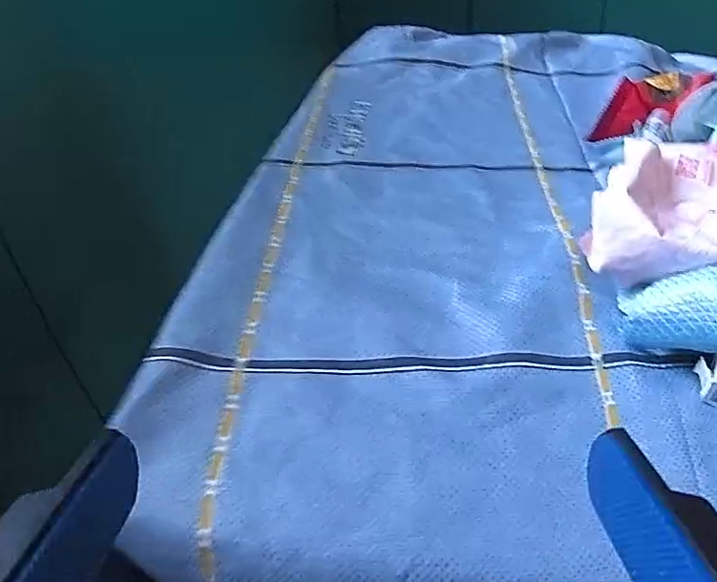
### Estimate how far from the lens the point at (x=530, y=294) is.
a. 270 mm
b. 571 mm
a.

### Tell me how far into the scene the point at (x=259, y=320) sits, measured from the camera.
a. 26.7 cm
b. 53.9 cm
a.

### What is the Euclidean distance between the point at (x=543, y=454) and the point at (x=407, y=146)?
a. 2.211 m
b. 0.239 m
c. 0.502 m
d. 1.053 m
b.

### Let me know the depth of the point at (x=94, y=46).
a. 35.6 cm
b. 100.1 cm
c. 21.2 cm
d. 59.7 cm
d.

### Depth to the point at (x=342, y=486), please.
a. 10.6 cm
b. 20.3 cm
b.

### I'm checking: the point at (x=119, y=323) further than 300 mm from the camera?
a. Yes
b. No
a.

